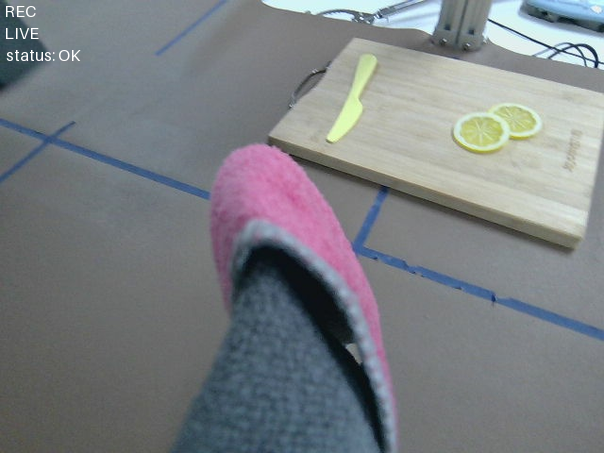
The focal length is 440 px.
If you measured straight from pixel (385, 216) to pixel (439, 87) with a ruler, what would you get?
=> about 209 mm
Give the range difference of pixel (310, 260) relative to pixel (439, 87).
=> about -423 mm
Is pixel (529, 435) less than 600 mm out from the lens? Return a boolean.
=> true
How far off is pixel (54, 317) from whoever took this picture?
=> about 377 mm
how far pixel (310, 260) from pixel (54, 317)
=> about 351 mm
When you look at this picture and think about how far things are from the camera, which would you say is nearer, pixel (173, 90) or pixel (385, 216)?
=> pixel (385, 216)
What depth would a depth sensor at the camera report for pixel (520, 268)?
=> about 385 mm
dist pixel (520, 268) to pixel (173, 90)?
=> about 470 mm
